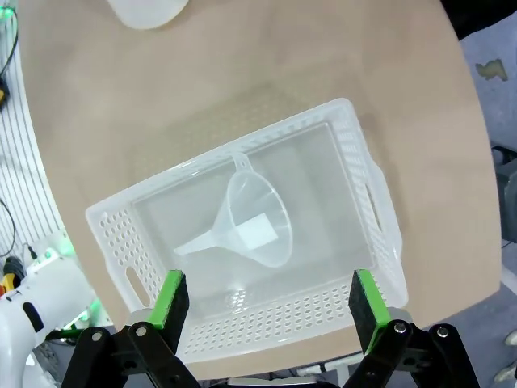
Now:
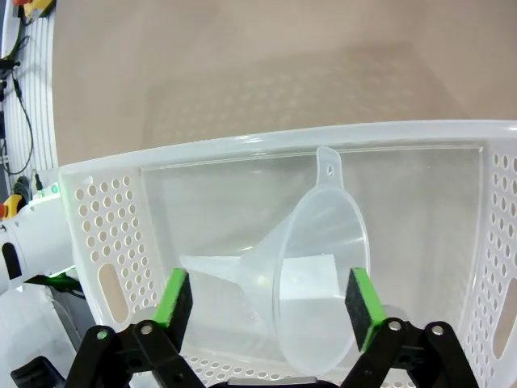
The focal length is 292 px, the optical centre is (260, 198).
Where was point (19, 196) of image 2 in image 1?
[12, 274]
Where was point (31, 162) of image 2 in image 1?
[17, 241]
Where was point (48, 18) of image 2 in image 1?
[1, 113]
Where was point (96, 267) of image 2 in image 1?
[123, 269]
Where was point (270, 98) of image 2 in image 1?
[200, 136]
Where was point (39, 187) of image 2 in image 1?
[35, 256]
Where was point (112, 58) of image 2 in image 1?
[91, 135]
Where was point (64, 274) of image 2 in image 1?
[73, 325]
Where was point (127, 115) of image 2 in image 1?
[112, 171]
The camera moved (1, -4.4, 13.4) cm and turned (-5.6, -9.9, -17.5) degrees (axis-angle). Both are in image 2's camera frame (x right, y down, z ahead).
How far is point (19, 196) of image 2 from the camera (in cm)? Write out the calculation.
Match in image 1: (12, 274)
Lens distortion: too large to triangulate
Estimated depth ~ 54.2 cm
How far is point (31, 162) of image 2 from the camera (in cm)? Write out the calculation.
Match in image 1: (17, 241)
Lens distortion: too large to triangulate
Estimated depth ~ 52.8 cm
